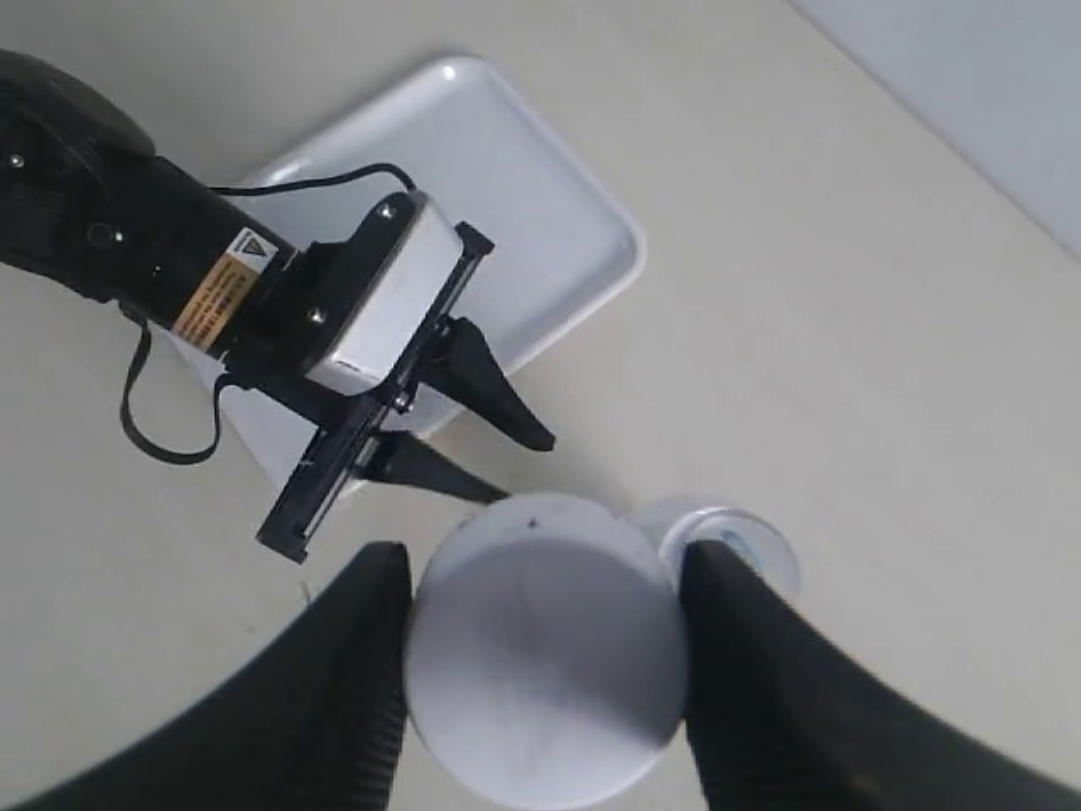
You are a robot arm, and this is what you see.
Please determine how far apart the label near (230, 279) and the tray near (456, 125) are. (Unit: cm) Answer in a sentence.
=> A straight line from the label near (230, 279) to the tray near (456, 125) would be 26.7 cm long.
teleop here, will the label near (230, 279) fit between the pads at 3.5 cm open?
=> Yes
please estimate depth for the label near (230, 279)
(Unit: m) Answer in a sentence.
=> Measured from the camera, the label near (230, 279) is 0.300 m away.
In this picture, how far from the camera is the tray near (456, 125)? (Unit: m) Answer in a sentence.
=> The range from the camera to the tray near (456, 125) is 0.529 m.
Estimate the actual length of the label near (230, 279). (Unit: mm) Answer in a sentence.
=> In real life, the label near (230, 279) is about 46 mm long.
